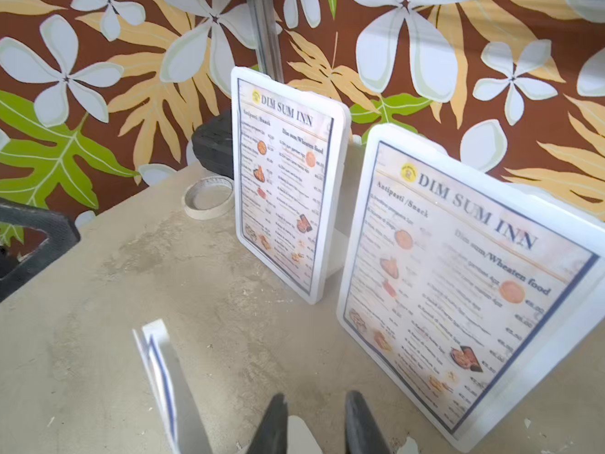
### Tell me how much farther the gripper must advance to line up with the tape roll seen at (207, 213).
roughly 39.2 cm

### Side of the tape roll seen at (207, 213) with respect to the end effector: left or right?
left

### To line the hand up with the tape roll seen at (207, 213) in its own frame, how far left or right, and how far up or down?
17.4 cm left, 10.4 cm down

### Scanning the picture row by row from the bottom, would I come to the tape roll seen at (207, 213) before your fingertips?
no

